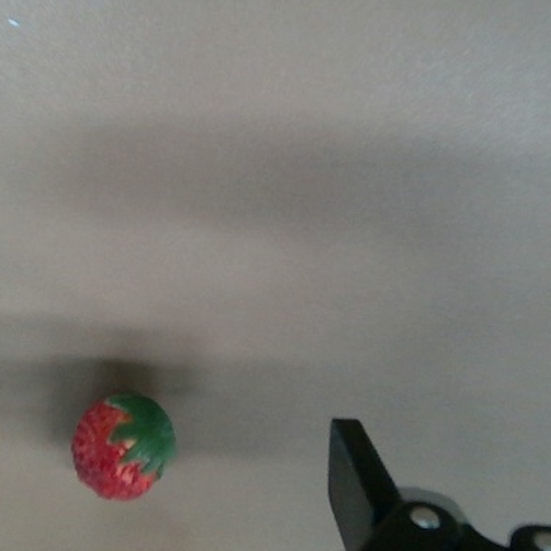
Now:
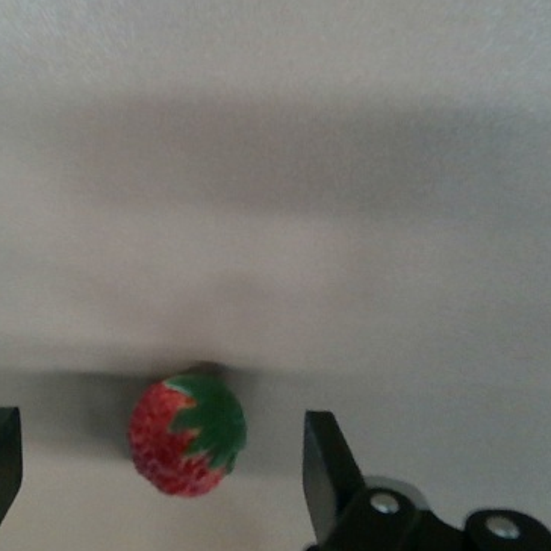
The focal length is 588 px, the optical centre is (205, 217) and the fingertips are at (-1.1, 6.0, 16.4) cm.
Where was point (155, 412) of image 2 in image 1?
[96, 426]
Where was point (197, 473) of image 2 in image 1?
[131, 479]
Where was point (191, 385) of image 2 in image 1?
[128, 403]
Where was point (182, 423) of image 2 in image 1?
[120, 435]
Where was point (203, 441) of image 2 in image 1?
[137, 451]
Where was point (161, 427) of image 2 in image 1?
[101, 439]
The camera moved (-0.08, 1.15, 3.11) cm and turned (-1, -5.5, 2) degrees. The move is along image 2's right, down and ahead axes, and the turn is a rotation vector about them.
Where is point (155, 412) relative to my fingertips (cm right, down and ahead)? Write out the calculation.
Match in image 1: (96, 426)
Lens distortion: small
With the camera's turn undone = (96, 426) rotated by (1, 5.5, -2) degrees = (161, 415)
Parallax in x = 161 − 155 = 6 px, too small to triangulate
Depth by eye ≈ 15.4 cm
Right of the camera = (x − centre x) × depth ÷ focal length = (155 − 205) × 15.4 ÷ 588 = -1.3 cm
Down from the camera = (y − centre y) × depth ÷ focal length = (412 − 217) × 15.4 ÷ 588 = 5.1 cm
From the fingertips = (right, down, depth) − fingertips = (-1.3, 5.1, 15.4) − (-1.1, 6.0, 16.4) = (-0.2, -0.9, -1.0) cm
Is that point where the fingertips would close? yes
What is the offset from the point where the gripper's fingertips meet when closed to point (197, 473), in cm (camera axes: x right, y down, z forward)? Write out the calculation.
Match in image 1: (131, 479)
Lens distortion: small
With the camera's turn undone = (131, 479) rotated by (1, 5.5, -2) degrees = (197, 467)
Parallax in y = 467 − 473 = -6 px, too small to triangulate
Depth by eye ≈ 15.0 cm
Right of the camera = (x − centre x) × depth ÷ focal length = (197 − 205) × 15.0 ÷ 588 = -0.2 cm
Down from the camera = (y − centre y) × depth ÷ focal length = (473 − 217) × 15.0 ÷ 588 = 6.5 cm
From the fingertips = (right, down, depth) − fingertips = (-0.2, 6.5, 15.0) − (-1.1, 6.0, 16.4) = (0.9, 0.5, -1.4) cm
Is that point where the fingertips would close? yes
